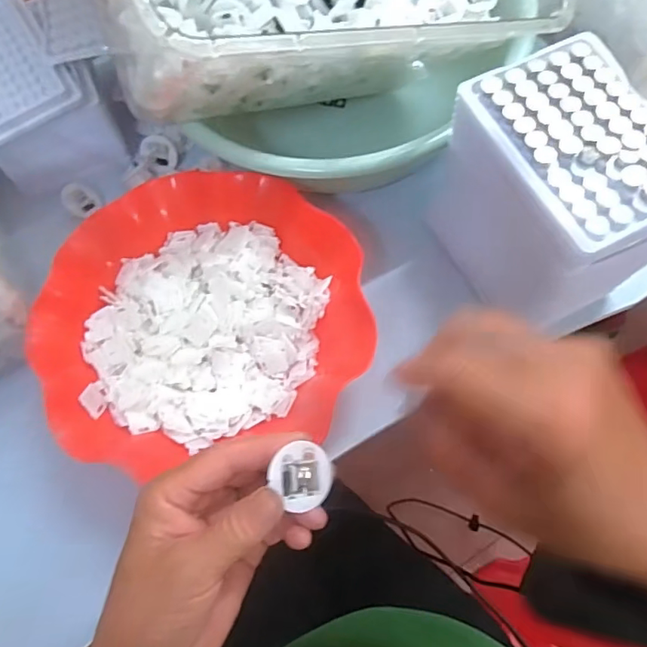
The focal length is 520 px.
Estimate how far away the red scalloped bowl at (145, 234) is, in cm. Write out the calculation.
Endpoints: (26, 328), (376, 326)
True size: about 25.4 cm
Size in pixels = sqrt((376 - 26)^2 + (328 - 326)^2) = 350 px
Depth = focal length * true size / size in pixels = 520 * 25.4 / 350 = 37.7 cm
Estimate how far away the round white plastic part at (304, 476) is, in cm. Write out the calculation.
Endpoints: (300, 440), (300, 513)
True size: about 3.6 cm
Size in pixels = 513 - 440 = 73 px
Depth = focal length * true size / size in pixels = 520 * 3.6 / 73 = 25.6 cm
